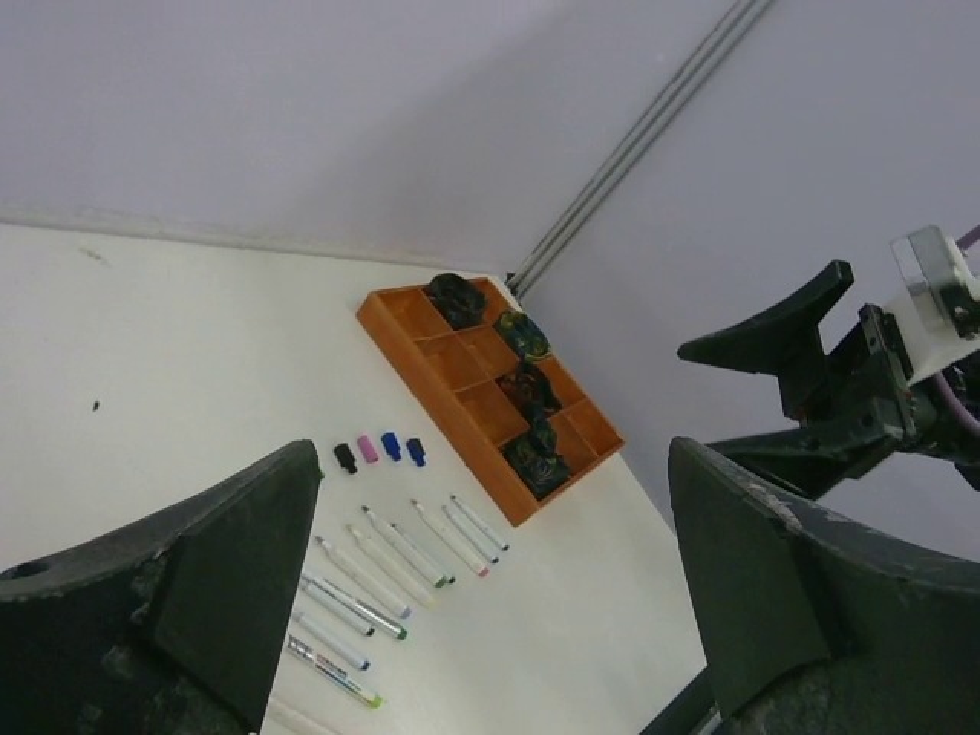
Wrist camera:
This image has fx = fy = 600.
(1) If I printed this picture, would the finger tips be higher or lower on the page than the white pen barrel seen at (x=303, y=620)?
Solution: In the picture, the finger tips appear higher than the white pen barrel seen at (x=303, y=620).
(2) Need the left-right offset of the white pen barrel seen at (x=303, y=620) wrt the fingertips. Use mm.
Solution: 159 mm to the left, more or less.
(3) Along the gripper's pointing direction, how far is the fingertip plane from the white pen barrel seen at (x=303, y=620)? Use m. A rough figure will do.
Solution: Around 0.07 m forward.
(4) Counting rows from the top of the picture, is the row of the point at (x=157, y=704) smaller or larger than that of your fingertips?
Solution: The row number is larger for the point at (x=157, y=704).
